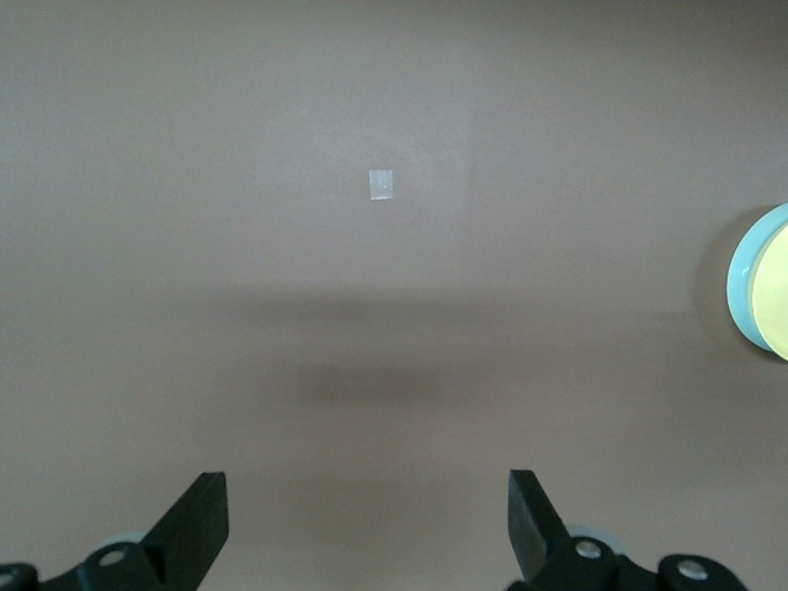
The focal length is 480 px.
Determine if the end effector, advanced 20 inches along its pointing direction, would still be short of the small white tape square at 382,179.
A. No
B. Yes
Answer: A
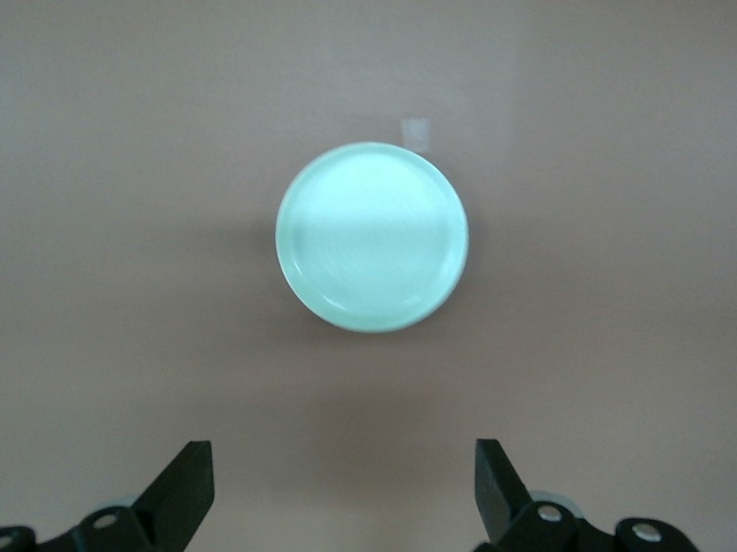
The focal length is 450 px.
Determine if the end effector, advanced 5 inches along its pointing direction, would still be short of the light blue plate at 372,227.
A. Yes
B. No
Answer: A
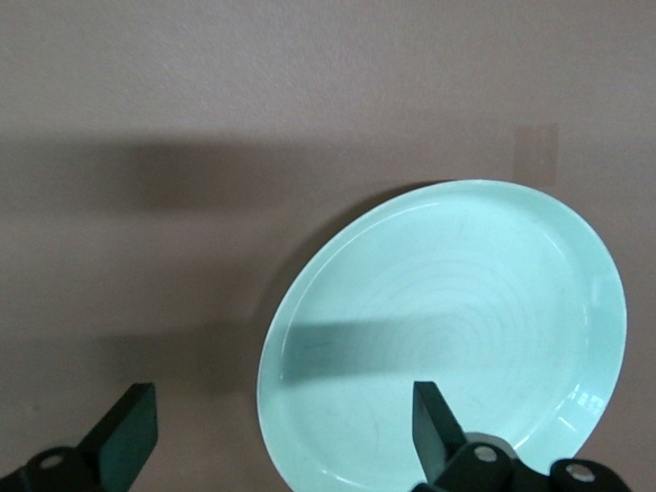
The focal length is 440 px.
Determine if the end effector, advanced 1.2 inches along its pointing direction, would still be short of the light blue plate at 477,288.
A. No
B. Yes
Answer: B
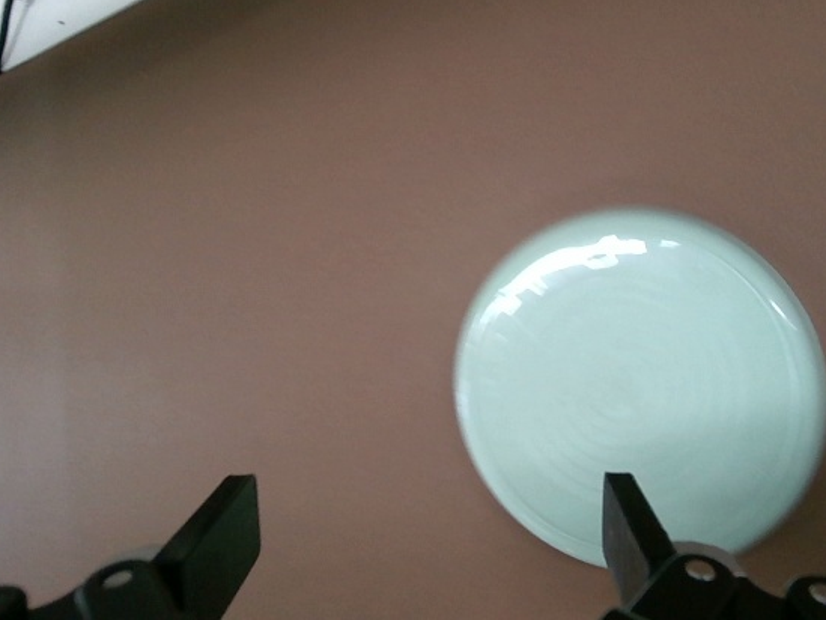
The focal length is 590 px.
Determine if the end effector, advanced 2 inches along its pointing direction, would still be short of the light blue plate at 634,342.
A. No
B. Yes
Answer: B
